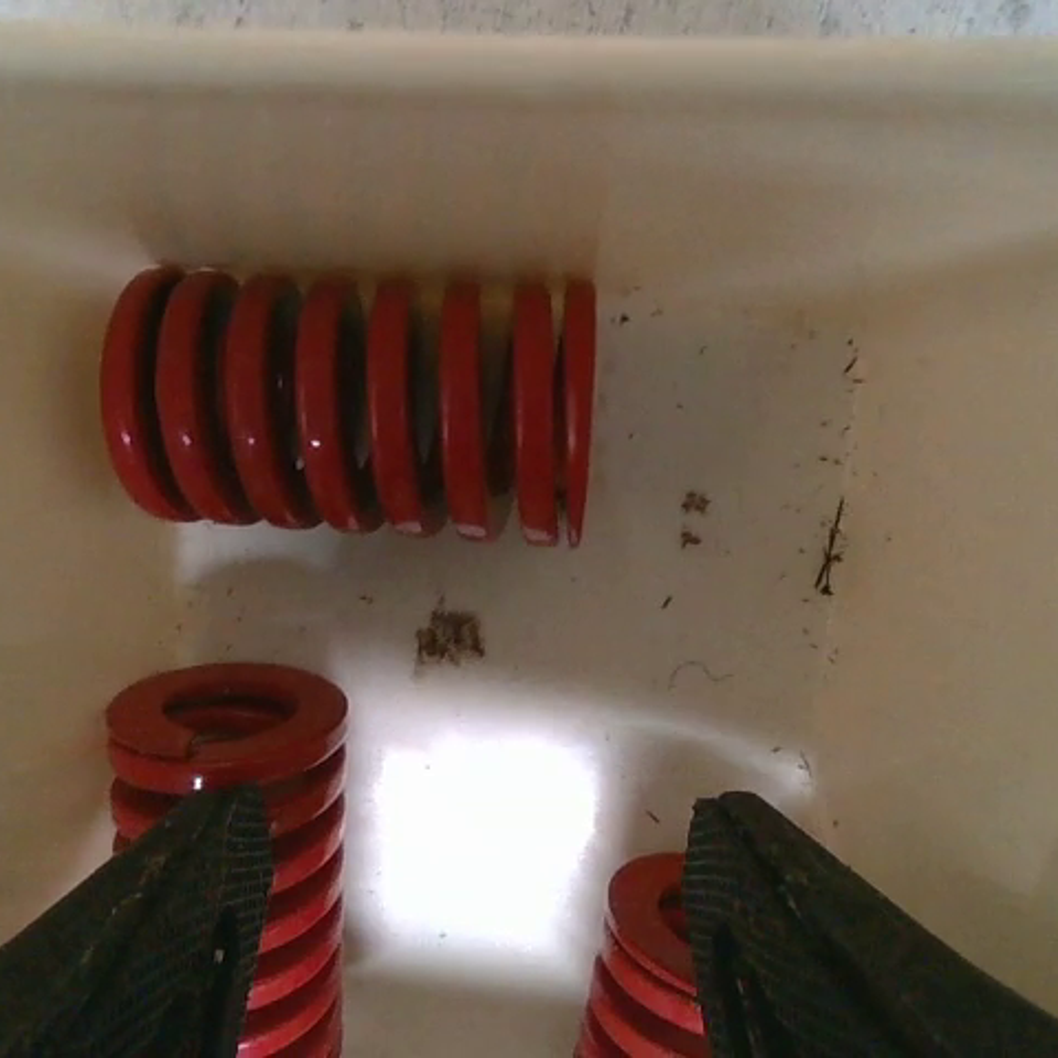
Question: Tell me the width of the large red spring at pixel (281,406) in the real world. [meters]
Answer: 0.027 meters

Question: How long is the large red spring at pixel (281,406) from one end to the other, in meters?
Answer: 0.051 meters

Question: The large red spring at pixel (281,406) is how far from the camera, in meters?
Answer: 0.091 meters

